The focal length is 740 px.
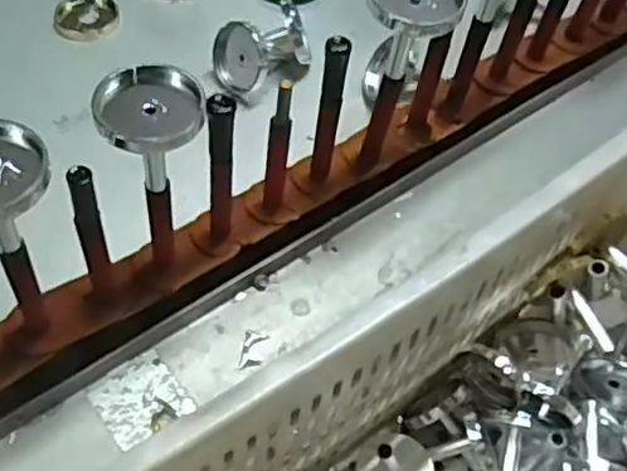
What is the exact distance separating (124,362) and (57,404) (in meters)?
0.06

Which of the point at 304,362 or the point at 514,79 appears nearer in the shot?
the point at 304,362

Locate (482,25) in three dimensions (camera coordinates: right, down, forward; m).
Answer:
(0.135, -0.169, 0.616)

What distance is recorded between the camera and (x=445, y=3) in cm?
50.9

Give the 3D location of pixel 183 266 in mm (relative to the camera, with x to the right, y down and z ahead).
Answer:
(-100, 24, 561)

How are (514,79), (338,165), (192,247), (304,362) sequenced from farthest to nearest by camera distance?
(514,79) > (338,165) > (192,247) > (304,362)

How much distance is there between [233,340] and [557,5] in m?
0.41

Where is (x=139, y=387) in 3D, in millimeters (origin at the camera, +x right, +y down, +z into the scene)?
(-125, 109, 520)

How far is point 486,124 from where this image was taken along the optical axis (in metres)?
0.69

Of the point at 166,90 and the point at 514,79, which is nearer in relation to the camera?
the point at 166,90

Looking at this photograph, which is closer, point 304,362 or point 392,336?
point 304,362

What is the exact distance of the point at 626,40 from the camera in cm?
76.7

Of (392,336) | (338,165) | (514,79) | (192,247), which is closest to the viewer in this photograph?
(392,336)

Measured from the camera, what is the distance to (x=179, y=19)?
77.2 cm

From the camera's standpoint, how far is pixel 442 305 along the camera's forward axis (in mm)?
492

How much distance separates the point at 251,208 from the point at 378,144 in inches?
4.79

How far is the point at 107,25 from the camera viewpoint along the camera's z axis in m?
0.75

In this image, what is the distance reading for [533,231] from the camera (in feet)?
1.69

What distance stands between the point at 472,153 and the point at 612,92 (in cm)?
16.9

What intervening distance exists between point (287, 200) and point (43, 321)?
21.2 cm

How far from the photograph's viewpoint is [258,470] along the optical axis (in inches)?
19.47

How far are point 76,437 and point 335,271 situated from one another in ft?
0.76

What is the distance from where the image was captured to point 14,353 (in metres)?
0.50
